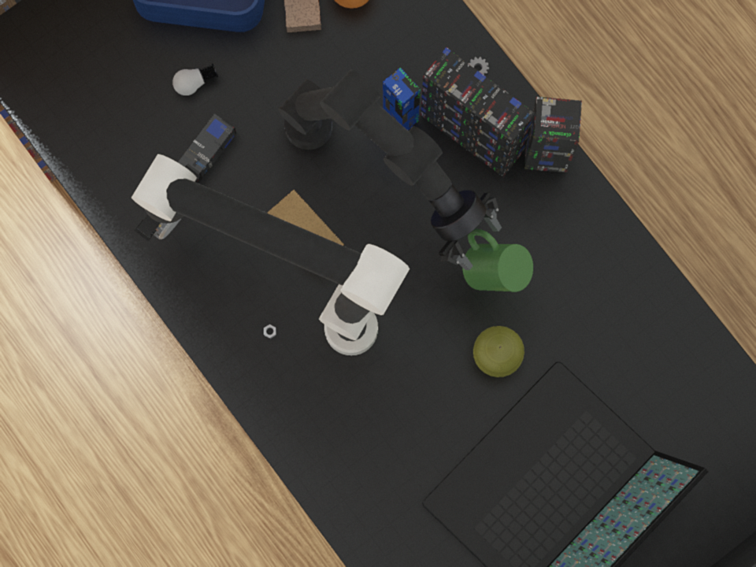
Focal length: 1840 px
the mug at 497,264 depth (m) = 2.80
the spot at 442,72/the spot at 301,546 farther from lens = spot at 301,546
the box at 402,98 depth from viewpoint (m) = 2.89
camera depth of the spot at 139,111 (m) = 3.08
